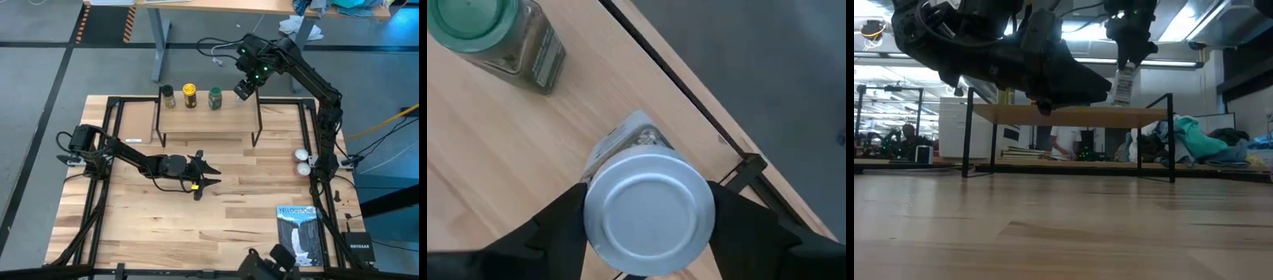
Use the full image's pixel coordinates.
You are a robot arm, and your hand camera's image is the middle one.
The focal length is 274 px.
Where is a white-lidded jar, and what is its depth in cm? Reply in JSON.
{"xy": [647, 213], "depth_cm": 8.8}
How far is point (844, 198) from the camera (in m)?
1.140
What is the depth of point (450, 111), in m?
0.226
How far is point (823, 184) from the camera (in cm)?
113.6
